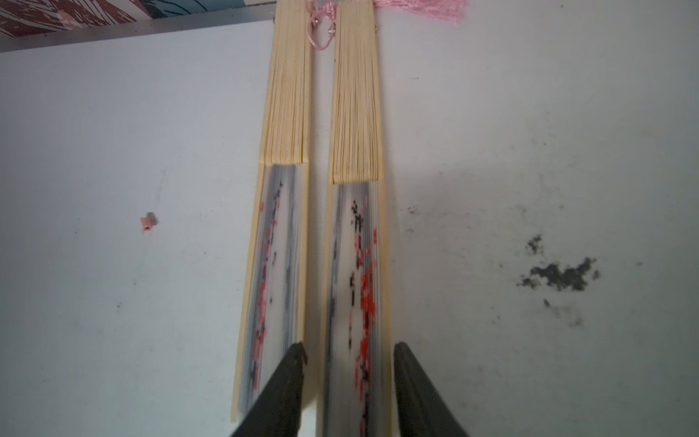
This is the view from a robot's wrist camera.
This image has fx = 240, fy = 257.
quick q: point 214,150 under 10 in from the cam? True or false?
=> true
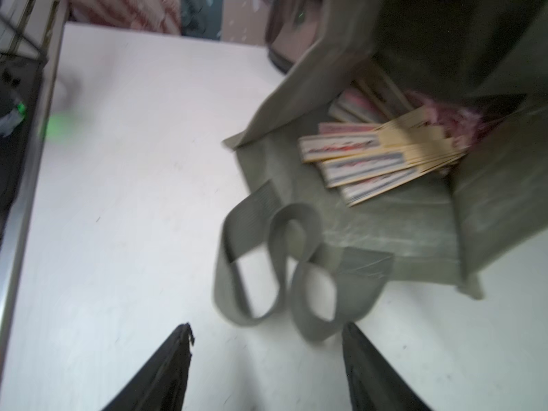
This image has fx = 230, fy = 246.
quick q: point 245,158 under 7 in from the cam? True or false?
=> false
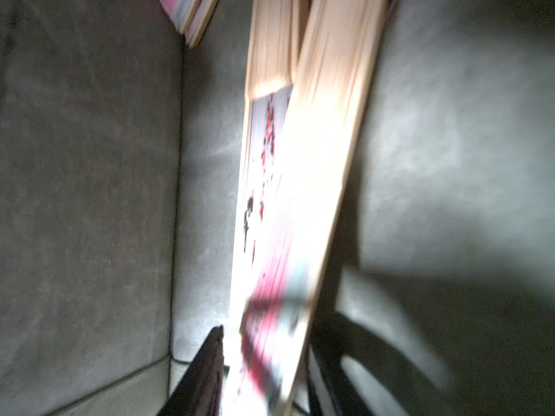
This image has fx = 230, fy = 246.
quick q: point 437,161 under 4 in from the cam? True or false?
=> true
